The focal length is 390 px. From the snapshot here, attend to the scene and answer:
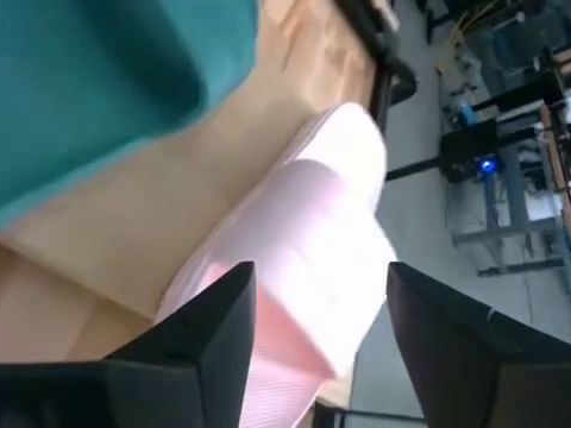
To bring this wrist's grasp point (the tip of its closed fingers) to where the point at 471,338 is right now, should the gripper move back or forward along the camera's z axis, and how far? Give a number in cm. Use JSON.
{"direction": "back", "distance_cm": 4.1}

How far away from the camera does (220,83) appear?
0.561ft

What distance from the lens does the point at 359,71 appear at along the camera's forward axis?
50.4 centimetres

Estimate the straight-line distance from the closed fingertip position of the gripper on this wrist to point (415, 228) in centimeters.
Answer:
268.6

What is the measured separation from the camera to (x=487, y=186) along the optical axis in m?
3.30

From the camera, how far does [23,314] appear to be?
174 mm

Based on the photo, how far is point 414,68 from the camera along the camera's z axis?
11.238 feet

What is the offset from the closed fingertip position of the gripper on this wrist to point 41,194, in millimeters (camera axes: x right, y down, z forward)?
(-93, -24, 18)

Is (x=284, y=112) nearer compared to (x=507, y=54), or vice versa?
(x=284, y=112)

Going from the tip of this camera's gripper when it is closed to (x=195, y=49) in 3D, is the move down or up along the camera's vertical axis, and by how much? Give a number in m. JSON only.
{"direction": "up", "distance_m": 0.083}

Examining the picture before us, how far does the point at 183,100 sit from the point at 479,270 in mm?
3766

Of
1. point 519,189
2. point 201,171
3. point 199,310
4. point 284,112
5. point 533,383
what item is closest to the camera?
point 533,383

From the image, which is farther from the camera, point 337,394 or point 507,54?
point 507,54

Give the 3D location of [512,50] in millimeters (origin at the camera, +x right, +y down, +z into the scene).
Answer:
(2573, -1856, 4294)

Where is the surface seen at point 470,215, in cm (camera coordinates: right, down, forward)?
(166.1, 1.5, 343.4)

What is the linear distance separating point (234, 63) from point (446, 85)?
4.42 metres

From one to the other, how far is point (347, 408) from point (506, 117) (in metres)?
4.07

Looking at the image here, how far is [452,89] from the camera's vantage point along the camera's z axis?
416.4 centimetres

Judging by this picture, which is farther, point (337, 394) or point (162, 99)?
point (337, 394)

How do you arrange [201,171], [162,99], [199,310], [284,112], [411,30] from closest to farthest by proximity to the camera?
1. [199,310]
2. [162,99]
3. [201,171]
4. [284,112]
5. [411,30]

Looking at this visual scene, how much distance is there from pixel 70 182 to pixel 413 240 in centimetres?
262.6

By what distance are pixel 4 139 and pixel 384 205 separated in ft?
7.82

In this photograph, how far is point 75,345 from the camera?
183mm

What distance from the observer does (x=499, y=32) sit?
14.361ft

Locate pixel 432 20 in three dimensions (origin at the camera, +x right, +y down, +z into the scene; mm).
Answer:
(1613, -2120, 4175)

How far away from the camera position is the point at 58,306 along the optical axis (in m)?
0.18
